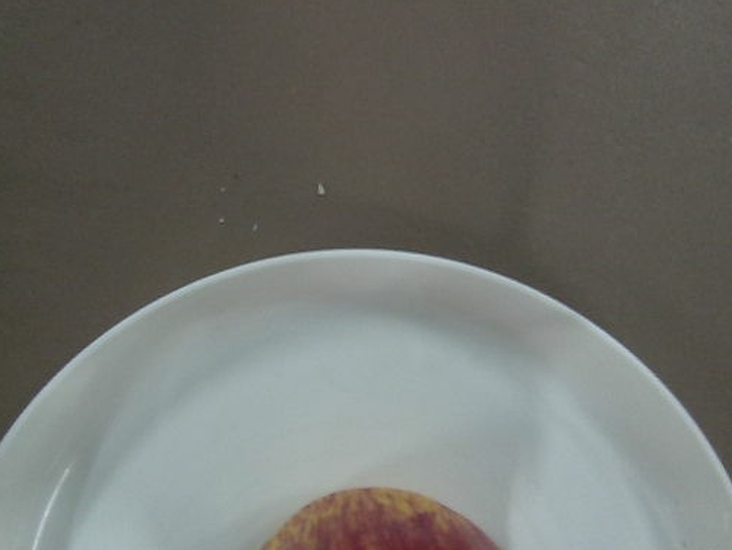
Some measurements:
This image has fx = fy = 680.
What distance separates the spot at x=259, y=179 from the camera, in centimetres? approximately 17.0cm
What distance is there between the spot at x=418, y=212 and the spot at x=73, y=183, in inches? approximately 3.4in
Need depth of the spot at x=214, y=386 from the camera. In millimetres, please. approximately 160mm
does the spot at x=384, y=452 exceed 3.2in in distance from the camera yes
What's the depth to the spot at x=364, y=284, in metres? approximately 0.157m
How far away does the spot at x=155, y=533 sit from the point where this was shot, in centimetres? approximately 15.9cm
